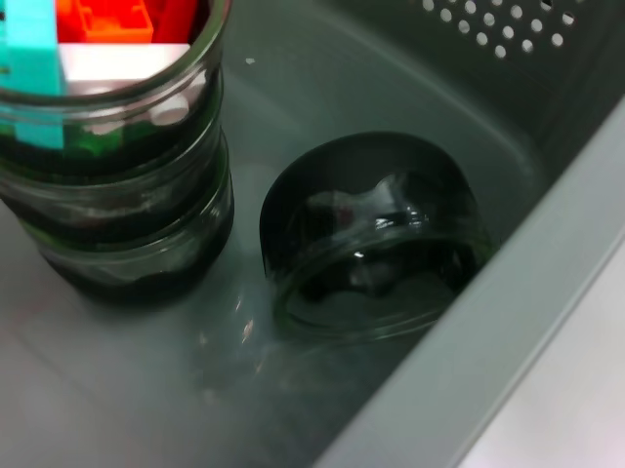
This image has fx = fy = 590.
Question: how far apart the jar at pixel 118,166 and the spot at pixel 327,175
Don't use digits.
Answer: Six centimetres

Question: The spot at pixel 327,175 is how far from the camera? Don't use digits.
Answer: Eighteen centimetres

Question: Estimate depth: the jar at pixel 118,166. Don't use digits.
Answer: Fifteen centimetres

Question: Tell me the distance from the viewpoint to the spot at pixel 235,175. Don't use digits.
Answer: Twenty-seven centimetres

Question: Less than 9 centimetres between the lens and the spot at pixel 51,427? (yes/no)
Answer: No

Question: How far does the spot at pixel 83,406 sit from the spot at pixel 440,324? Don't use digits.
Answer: Eighteen centimetres

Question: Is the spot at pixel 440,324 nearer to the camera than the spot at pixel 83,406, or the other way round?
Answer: The spot at pixel 440,324

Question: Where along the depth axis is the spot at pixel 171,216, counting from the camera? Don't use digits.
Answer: Nineteen centimetres

